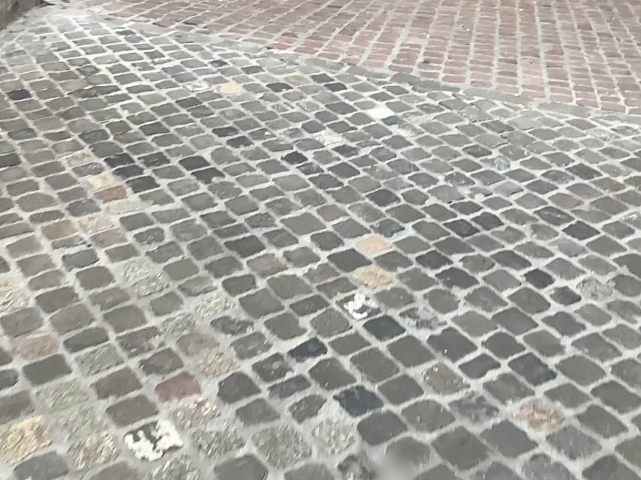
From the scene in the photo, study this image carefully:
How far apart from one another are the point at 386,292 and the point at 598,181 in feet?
3.38

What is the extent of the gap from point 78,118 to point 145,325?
1285mm

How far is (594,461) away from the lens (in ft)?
6.20

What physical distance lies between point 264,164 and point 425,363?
1074 millimetres

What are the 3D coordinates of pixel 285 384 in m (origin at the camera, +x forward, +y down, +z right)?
(2.06, 0.33, -0.08)

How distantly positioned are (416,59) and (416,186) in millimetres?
1302

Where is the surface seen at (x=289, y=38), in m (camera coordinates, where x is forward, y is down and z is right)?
(4.17, -0.94, -0.14)

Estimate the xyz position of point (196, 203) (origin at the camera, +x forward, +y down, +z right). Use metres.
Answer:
(2.74, -0.11, -0.38)

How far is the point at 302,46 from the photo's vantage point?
160 inches

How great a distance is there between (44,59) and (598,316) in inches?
98.8

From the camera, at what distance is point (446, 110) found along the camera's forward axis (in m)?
3.46

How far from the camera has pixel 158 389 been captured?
2038 millimetres

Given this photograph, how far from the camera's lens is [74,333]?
7.19 feet

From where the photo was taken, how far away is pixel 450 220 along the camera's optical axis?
2729mm

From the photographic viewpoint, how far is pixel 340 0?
16.2 feet

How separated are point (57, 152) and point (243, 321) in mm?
1139

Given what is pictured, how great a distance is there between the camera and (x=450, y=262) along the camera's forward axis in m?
2.53

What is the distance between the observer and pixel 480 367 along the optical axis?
2.14m
